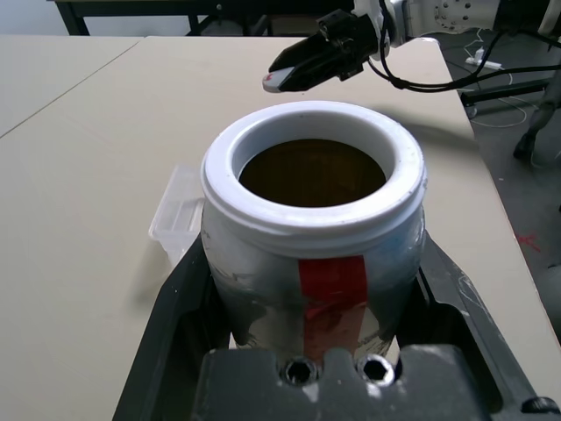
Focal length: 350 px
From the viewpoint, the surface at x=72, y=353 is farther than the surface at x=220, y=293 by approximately 127 mm.
